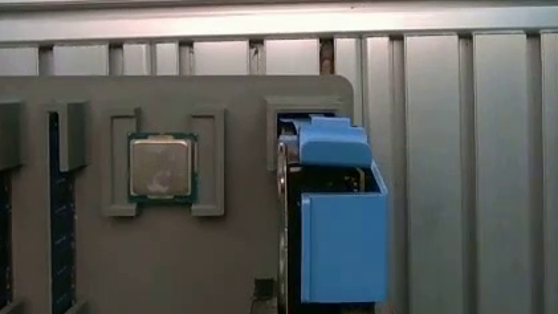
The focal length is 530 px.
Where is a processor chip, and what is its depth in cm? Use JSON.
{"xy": [161, 172], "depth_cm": 27.7}
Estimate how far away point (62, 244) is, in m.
0.27
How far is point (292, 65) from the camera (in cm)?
29.8
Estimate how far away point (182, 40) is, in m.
0.30
